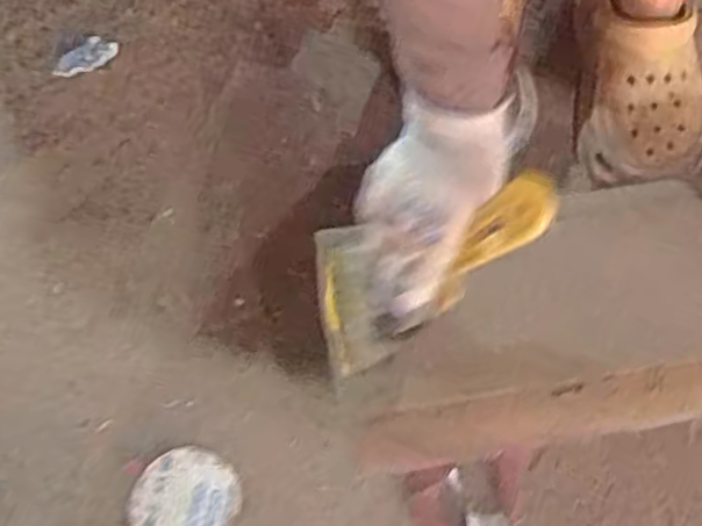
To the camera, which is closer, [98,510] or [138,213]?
[98,510]

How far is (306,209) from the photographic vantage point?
2.417 ft

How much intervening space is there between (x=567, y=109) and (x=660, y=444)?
338mm

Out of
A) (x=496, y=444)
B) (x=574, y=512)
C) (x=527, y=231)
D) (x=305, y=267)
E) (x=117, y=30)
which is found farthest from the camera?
(x=117, y=30)

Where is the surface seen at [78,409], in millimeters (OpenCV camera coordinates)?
(-233, 126, 672)

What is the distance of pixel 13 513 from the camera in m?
0.65

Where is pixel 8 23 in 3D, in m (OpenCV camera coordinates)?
(-0.354, -0.249, 0.831)

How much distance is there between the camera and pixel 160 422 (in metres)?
0.67

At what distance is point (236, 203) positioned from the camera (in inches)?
29.30

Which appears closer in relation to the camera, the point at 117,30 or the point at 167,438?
the point at 167,438

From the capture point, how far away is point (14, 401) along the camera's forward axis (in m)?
0.68

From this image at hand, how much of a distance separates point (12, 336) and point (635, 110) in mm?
591

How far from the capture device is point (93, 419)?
2.196ft

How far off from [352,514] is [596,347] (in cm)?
24.6

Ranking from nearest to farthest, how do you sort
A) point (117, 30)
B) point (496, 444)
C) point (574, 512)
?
point (496, 444), point (574, 512), point (117, 30)

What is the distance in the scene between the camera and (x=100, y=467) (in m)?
0.65

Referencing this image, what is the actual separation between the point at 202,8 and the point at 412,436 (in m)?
0.52

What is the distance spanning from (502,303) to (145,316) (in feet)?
1.07

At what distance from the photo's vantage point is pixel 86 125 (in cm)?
78.2

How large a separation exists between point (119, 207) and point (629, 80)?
0.49 metres

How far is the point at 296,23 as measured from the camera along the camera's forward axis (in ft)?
2.68

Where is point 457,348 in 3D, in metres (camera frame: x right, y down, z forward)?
(0.080, 0.065, 0.567)

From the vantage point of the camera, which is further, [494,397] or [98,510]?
[98,510]
